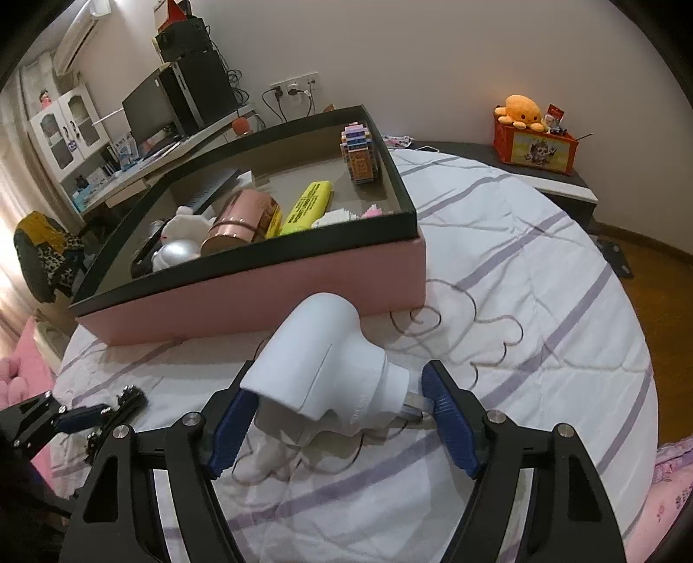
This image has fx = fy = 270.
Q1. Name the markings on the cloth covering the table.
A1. Greyish-purple stripes and curly outlines

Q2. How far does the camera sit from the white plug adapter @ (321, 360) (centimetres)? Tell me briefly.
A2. 7.9 centimetres.

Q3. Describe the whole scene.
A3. A gripper holds a white plastic object above a round table covered with a pale cloth. Behind it is an open box with a dark rim, filled with small items. The room beyond has a desk with a monitor, a white cabinet and an orange plush toy sitting on a box.

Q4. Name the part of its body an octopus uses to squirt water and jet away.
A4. An octopus uses its siphon to squirt water and jet away.

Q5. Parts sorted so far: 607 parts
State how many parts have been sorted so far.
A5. 607 parts have been sorted so far.

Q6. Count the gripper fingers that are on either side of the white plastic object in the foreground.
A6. There are two gripper fingers.

